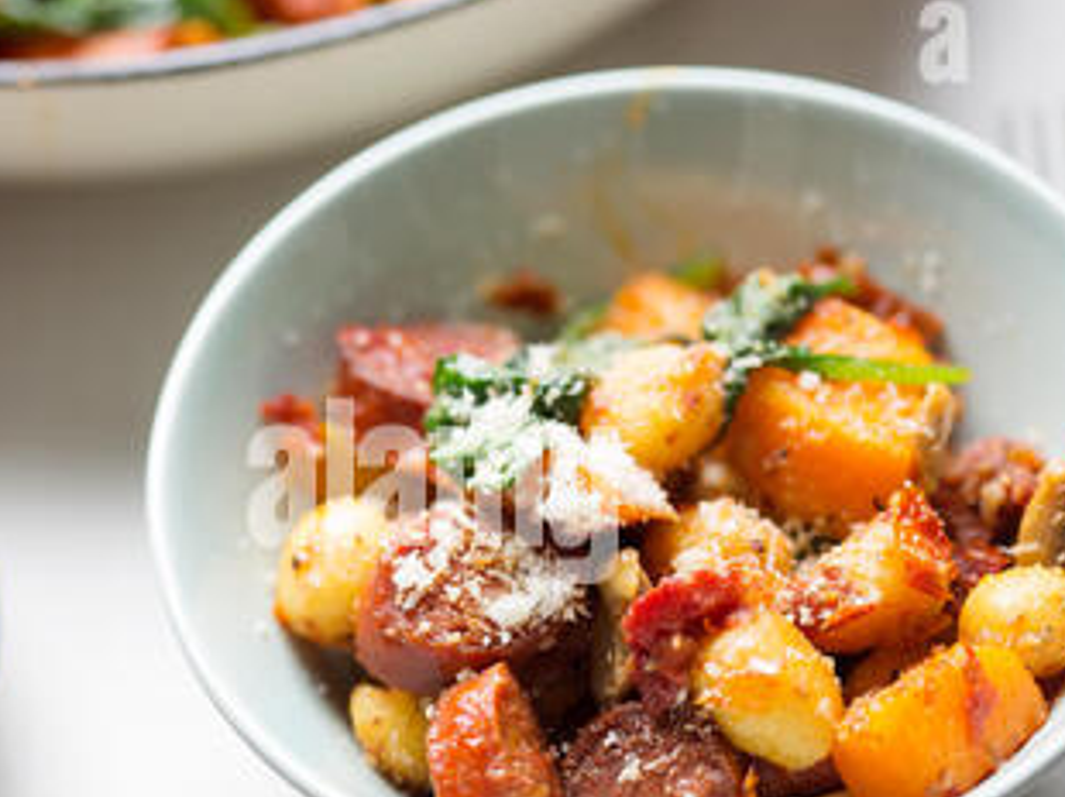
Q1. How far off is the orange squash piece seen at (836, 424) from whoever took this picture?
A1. 438 millimetres.

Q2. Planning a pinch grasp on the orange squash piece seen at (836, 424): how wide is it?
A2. 31 millimetres.

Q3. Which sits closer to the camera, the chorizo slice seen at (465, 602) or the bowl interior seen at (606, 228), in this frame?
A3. The chorizo slice.

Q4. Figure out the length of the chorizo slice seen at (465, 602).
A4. 35 millimetres.

